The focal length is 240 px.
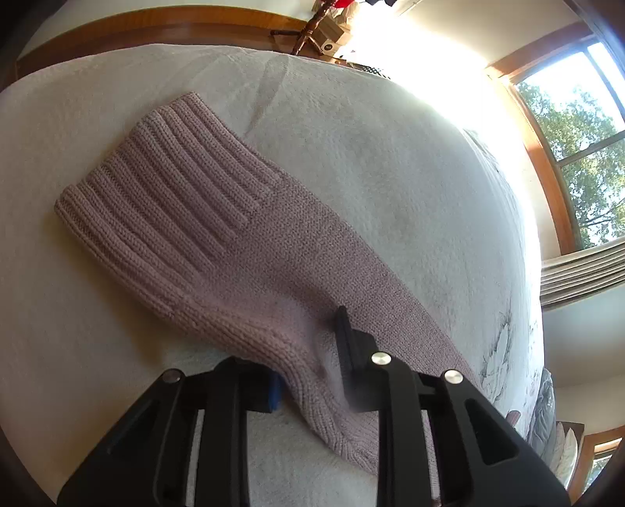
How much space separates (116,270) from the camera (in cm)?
8.1

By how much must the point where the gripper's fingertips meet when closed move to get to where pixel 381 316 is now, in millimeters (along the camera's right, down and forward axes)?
(42, 3, 14)

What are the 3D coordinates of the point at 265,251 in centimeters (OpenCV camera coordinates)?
(-2.4, -0.2, 11.7)

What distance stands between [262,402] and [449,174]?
10.88 inches

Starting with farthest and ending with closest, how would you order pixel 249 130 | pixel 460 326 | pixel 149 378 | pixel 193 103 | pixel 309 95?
pixel 460 326 → pixel 309 95 → pixel 249 130 → pixel 193 103 → pixel 149 378

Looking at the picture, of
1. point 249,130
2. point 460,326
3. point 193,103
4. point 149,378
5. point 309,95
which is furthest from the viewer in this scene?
point 460,326

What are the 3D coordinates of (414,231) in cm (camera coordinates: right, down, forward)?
(8.0, -2.0, 17.9)

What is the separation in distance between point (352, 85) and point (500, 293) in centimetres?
32.8

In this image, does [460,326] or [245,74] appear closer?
[245,74]

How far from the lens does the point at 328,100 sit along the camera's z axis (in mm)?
175

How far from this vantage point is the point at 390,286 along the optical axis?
145 mm

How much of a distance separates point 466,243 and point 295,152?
20.0cm

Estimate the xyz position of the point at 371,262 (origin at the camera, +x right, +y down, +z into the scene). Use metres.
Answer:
(0.035, 0.004, 0.142)

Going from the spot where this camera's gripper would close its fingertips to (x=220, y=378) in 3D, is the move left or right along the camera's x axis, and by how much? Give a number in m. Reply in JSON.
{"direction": "left", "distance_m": 0.031}

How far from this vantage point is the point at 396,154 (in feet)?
0.629

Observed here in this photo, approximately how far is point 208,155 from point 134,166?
0.041m

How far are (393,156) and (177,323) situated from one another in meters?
0.201

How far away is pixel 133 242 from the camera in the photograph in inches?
3.41

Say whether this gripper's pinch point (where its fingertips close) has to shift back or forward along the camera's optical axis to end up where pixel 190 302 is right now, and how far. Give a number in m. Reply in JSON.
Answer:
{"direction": "back", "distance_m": 0.037}

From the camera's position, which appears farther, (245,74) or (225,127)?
(245,74)

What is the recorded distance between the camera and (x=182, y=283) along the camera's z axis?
0.095 metres

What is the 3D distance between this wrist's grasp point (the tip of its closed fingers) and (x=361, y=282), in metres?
0.036

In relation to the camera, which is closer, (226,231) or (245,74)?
(226,231)

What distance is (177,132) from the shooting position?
0.101m

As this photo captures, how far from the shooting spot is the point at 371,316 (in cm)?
14.0

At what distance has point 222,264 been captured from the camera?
107 millimetres

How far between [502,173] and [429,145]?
0.551 metres
